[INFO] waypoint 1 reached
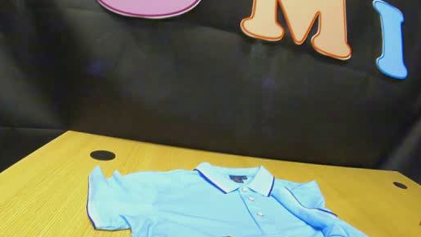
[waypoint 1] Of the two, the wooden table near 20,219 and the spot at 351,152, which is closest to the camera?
the wooden table near 20,219

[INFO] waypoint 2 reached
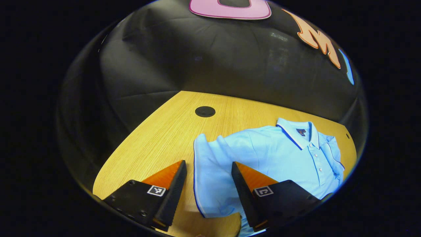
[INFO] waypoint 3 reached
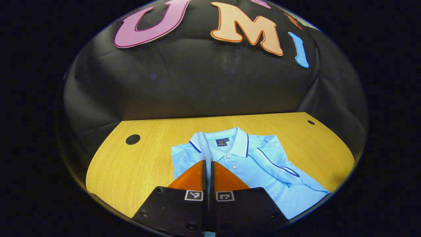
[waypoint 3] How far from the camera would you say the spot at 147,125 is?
approximately 0.326 m

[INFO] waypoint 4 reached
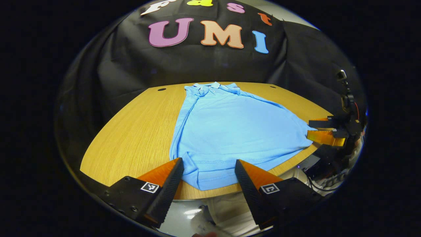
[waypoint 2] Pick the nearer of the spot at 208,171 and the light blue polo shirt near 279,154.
the spot at 208,171

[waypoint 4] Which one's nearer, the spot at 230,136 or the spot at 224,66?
the spot at 230,136

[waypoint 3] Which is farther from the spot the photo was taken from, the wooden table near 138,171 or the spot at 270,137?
the spot at 270,137

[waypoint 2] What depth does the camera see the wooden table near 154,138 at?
approximately 0.171 m

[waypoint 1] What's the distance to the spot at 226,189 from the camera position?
approximately 0.437 m

